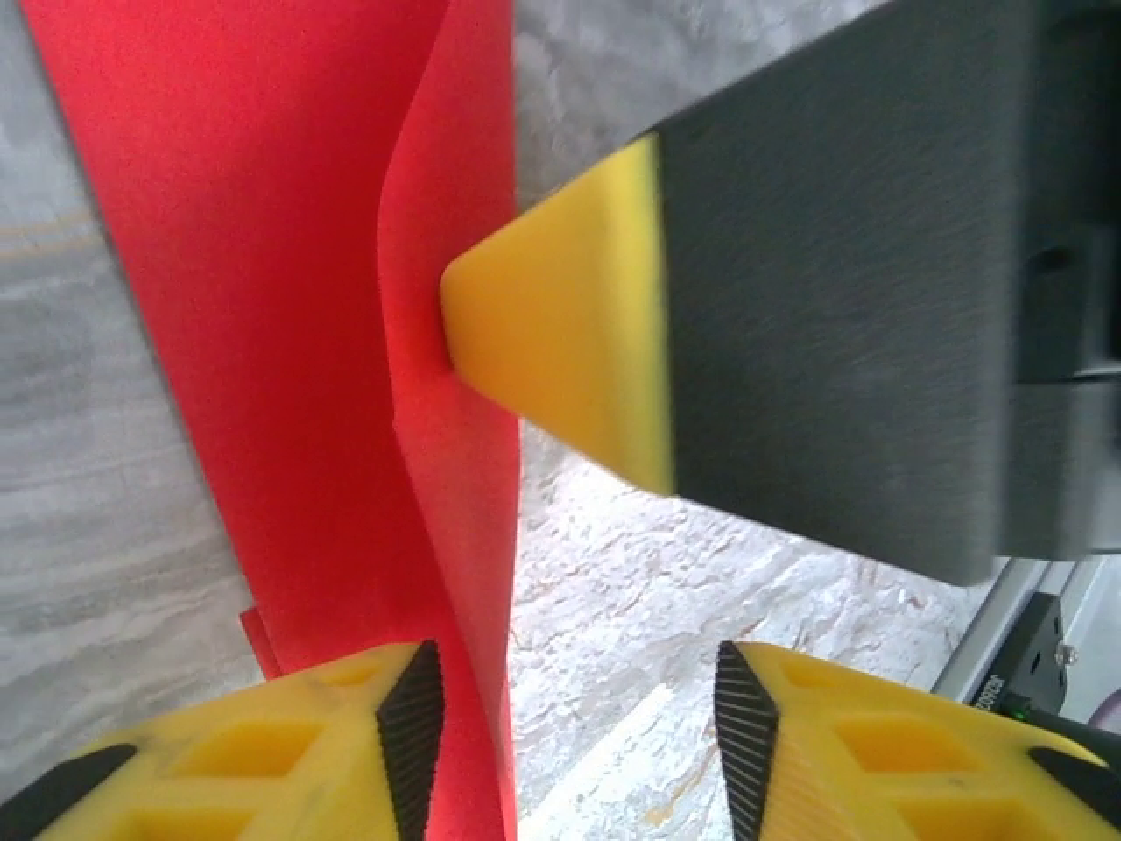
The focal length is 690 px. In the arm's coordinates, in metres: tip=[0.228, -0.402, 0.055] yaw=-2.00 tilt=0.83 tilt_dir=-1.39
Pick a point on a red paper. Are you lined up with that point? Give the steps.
Red paper: pixel (293, 158)
Going straight down, the gripper lands at: (437, 620)
Offset right in the picture ≈ -0.025 m
Offset up in the picture ≈ 0.076 m
Picture right, in the arm's axes = (cos(yaw), sin(yaw)) = (cos(-2.00), sin(-2.00)) = (-0.416, -0.909)
Picture up, in the arm's axes = (-sin(yaw), cos(yaw)) = (0.909, -0.416)
Move = offset right × picture right + offset up × picture up = -0.025 × (-0.416, -0.909) + 0.076 × (0.909, -0.416) = (0.079, -0.009) m
Goal = tip + move = (0.228, -0.402) + (0.079, -0.009) = (0.307, -0.411) m
Distance to move = √(0.079² + (-0.009)²) = 0.080 m
Lined up (within 0.02 m)? 0.080 ≥ 0.02, so no
